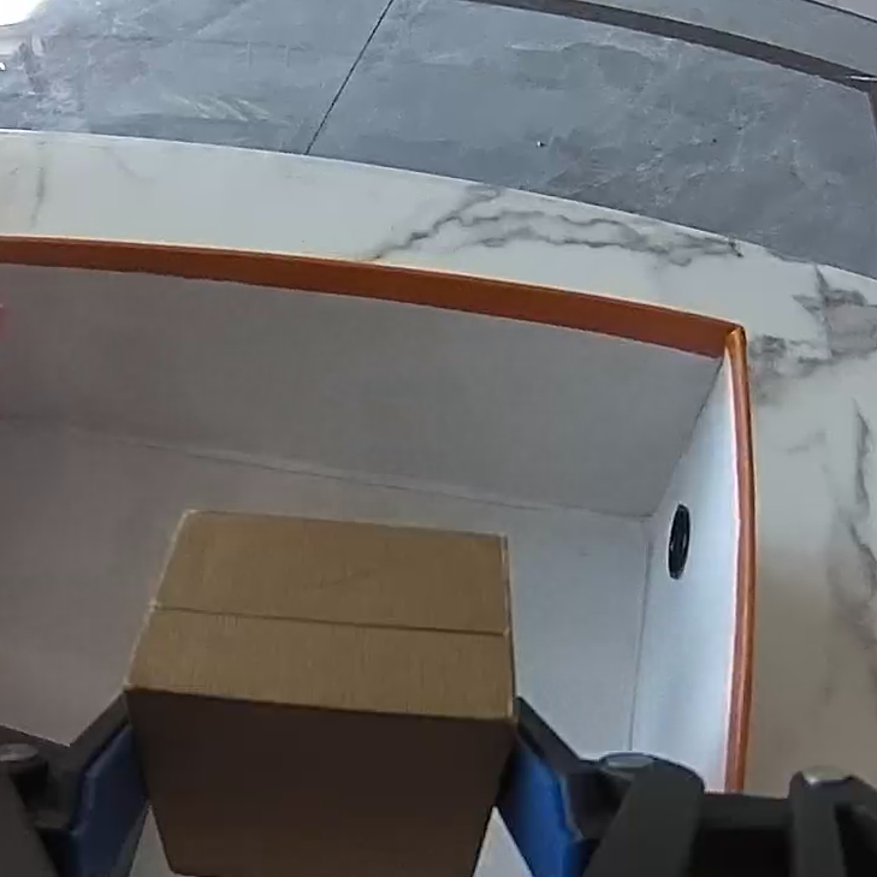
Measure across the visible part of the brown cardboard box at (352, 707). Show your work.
Real size ≈ 4.7 cm
Endpoints: (128, 688), (511, 722)
Size in pixels = √((511 - 128)² + (722 - 688)²) = 385 px
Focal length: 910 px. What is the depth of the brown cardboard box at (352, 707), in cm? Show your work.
Depth = focal length · real size / size in pixels = 910 · 4.7 / 385 = 11.1 cm
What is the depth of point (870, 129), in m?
1.02
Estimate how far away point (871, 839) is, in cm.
7.4
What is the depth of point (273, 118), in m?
1.11
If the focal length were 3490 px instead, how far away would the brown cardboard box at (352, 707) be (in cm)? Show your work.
Depth = focal length · real size / size in pixels = 3490 · 4.7 / 385 = 42.6 cm
